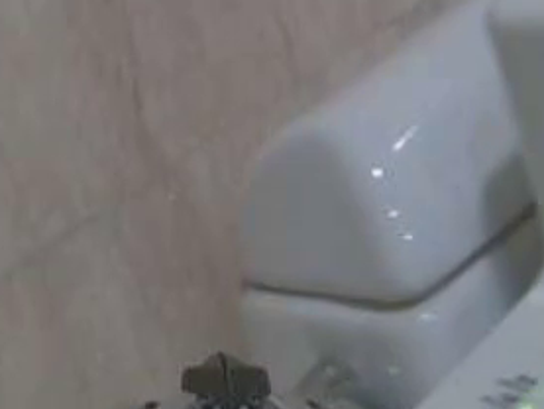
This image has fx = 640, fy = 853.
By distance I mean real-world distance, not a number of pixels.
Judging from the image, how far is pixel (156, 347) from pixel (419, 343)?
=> 5.9 in
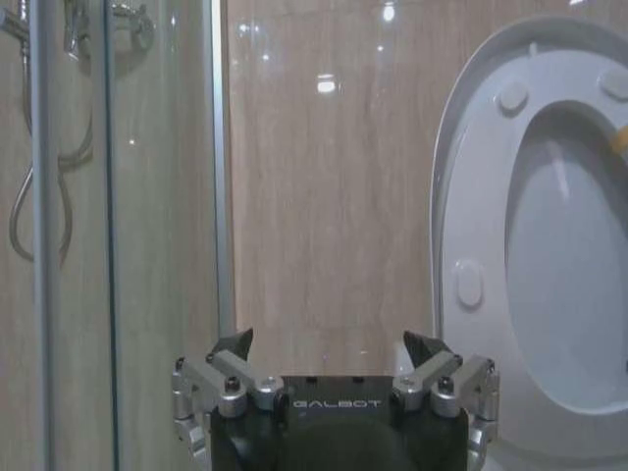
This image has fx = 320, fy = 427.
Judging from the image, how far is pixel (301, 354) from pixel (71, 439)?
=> 18.5 in
